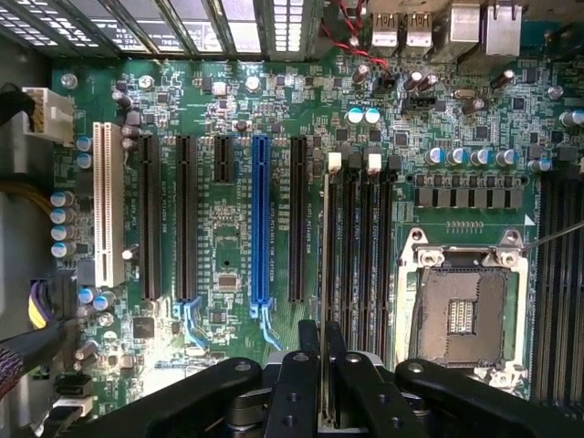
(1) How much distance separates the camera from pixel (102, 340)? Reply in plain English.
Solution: The estimated depth of pixel (102, 340) from the camera is 8.0 inches.
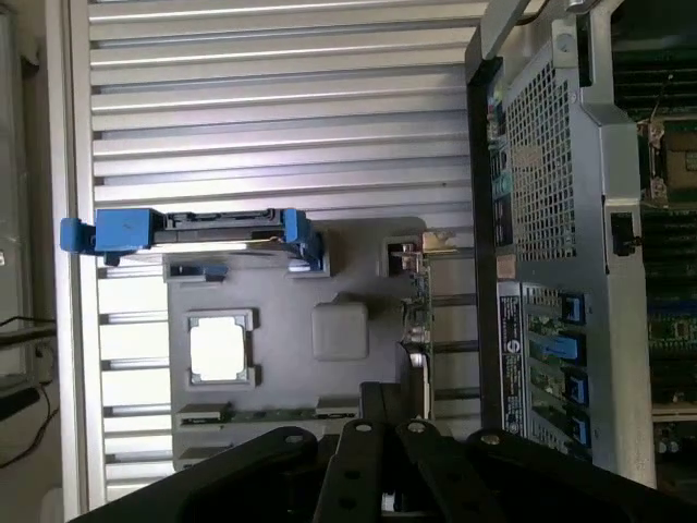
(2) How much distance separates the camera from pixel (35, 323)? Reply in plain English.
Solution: The estimated depth of pixel (35, 323) from the camera is 46.7 inches.
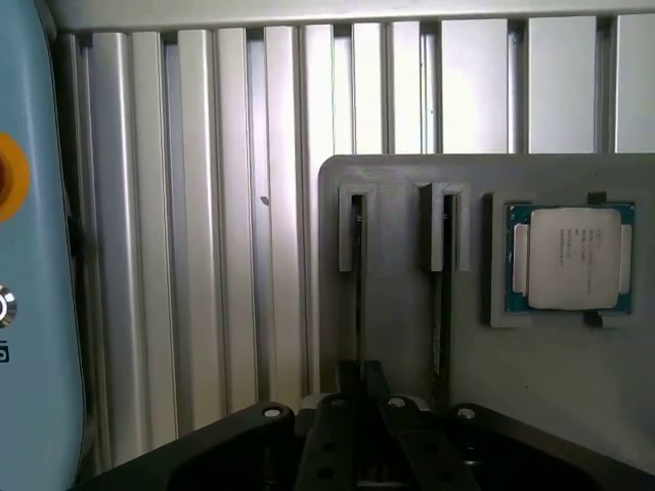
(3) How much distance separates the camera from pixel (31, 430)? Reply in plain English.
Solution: The estimated depth of pixel (31, 430) from the camera is 6.1 inches.
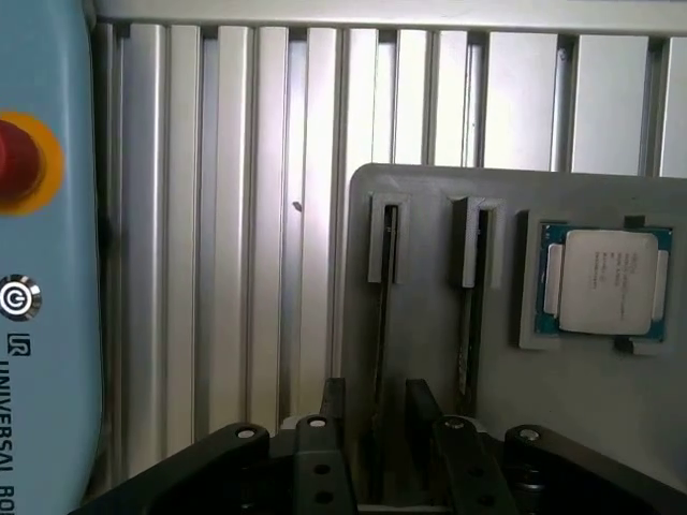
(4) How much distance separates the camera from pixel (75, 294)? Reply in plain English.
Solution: The estimated depth of pixel (75, 294) from the camera is 6.2 inches.
